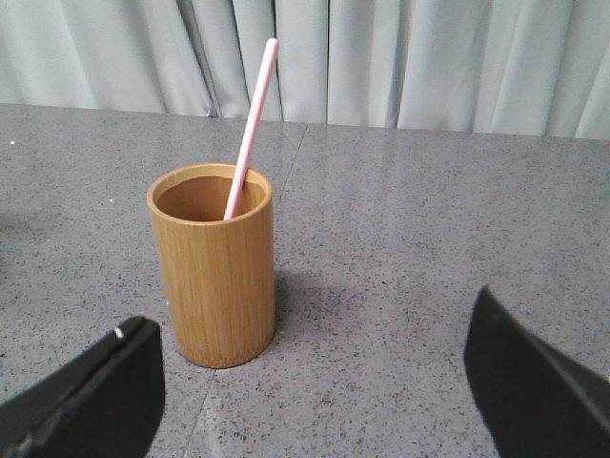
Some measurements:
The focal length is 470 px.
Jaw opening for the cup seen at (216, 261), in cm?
7.6
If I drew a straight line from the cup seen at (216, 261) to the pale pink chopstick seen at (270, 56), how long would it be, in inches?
5.6
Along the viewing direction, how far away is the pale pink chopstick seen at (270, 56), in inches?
12.5
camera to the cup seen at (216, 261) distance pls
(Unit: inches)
11.7
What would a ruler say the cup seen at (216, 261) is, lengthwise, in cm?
15.0
